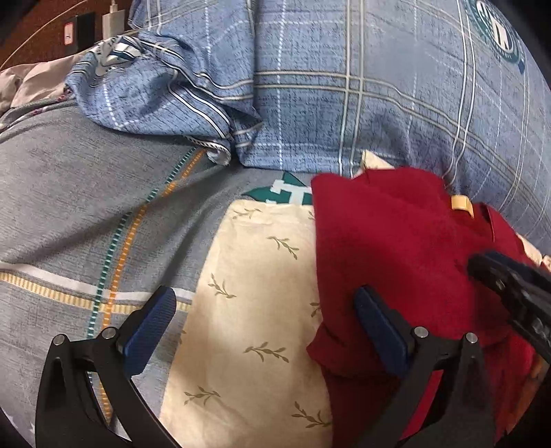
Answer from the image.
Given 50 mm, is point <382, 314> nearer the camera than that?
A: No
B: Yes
A

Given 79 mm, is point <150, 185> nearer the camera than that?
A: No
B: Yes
A

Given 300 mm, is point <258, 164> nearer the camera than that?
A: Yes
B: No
A

